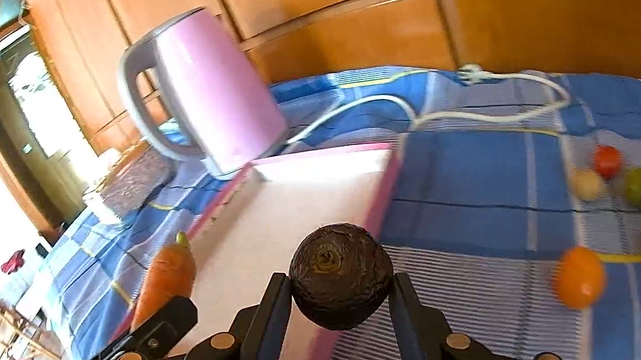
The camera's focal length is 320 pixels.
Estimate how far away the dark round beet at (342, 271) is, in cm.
12.4
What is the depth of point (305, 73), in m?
0.549
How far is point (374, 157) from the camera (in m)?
0.299
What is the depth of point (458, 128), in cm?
32.0
